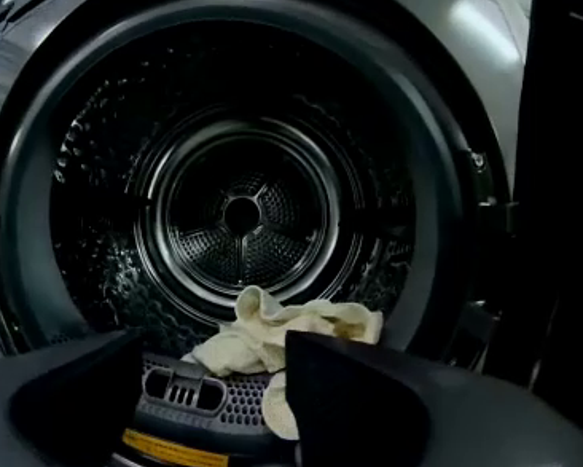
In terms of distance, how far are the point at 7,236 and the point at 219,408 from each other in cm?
27.7

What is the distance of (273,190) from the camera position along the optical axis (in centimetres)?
63.2

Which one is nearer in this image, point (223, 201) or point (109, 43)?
point (109, 43)

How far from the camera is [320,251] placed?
0.632m

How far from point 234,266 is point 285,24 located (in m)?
0.548

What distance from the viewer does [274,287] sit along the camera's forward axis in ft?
2.050

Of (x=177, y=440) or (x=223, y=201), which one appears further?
(x=223, y=201)

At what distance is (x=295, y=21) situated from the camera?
0.158m

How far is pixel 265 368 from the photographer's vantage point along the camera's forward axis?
225 millimetres

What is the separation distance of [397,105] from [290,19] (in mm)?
110

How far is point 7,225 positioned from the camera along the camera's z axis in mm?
131

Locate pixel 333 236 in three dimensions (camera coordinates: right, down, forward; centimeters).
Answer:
(10.5, 0.8, 62.4)

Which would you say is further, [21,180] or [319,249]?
[319,249]

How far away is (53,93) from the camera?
0.127 m

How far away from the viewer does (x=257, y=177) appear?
24.45 inches

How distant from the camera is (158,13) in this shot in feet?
0.447

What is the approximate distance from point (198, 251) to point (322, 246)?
0.322m

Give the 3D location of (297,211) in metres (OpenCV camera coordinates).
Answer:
(0.015, -0.058, 0.640)

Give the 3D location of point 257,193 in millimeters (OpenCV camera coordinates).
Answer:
(-86, -104, 624)

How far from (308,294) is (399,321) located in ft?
1.322

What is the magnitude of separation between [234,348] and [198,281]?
16.09 inches
